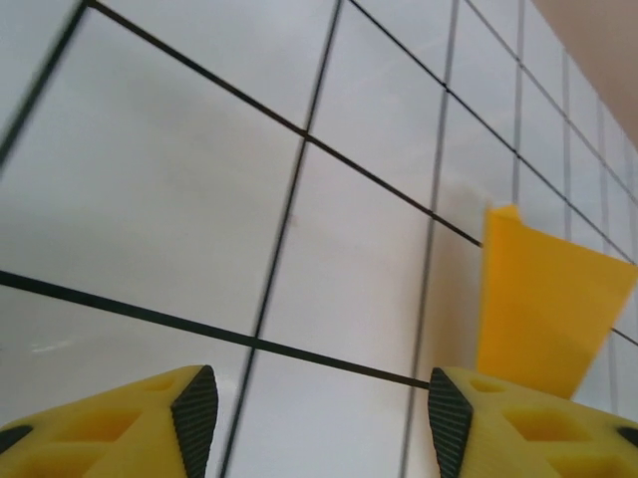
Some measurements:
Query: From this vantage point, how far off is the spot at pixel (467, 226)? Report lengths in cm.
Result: 26.6 cm, roughly.
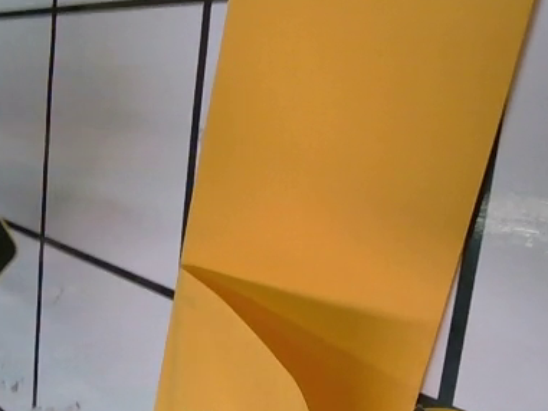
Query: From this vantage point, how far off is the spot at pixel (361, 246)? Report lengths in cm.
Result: 14.7 cm, roughly.
